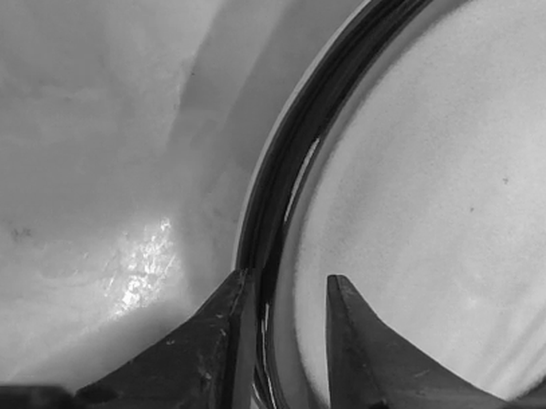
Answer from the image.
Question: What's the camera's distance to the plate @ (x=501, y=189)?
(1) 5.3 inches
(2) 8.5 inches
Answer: (2)

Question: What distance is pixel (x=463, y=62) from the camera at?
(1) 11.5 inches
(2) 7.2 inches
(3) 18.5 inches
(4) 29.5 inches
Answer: (2)

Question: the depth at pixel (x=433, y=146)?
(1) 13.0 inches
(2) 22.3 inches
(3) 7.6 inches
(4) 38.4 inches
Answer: (3)

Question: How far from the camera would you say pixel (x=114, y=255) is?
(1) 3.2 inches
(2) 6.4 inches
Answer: (2)

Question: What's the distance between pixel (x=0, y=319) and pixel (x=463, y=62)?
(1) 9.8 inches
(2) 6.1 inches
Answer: (2)

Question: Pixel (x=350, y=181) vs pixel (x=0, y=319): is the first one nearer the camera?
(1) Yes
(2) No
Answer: (2)

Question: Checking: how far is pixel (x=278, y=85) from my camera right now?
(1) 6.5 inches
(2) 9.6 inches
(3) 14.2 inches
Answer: (1)

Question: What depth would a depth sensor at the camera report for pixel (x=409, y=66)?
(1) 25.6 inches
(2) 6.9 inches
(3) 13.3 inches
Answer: (2)

